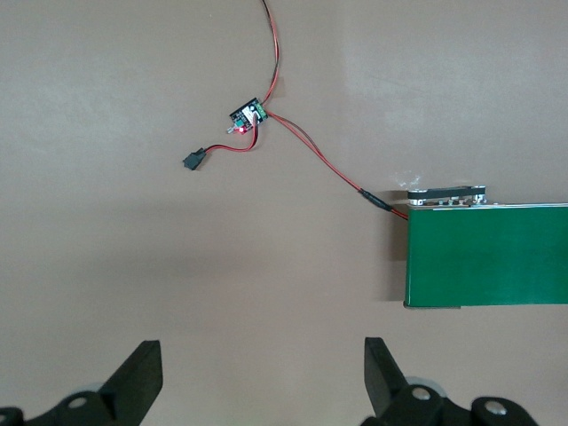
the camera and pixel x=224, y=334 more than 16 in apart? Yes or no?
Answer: yes
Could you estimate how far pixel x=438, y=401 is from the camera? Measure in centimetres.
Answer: 10.1 cm
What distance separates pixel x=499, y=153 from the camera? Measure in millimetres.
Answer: 531 mm
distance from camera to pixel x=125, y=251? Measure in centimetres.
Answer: 58.0 cm
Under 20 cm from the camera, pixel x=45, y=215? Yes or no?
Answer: no
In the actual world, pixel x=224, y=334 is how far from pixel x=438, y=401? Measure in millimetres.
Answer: 550 mm
